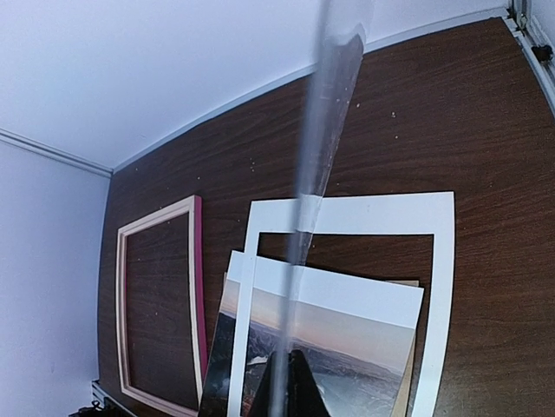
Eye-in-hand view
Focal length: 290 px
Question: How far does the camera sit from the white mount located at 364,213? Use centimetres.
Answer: 36.8 cm

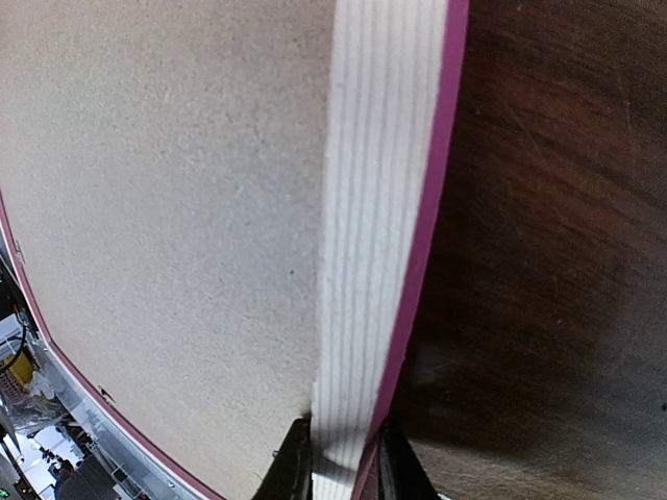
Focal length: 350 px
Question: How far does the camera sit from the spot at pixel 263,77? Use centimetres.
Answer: 6.3 cm

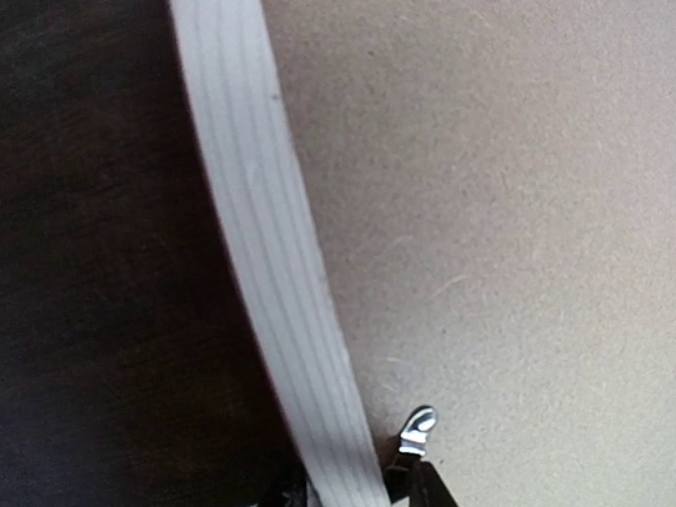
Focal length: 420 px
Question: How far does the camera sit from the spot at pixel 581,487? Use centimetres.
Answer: 12.3 cm

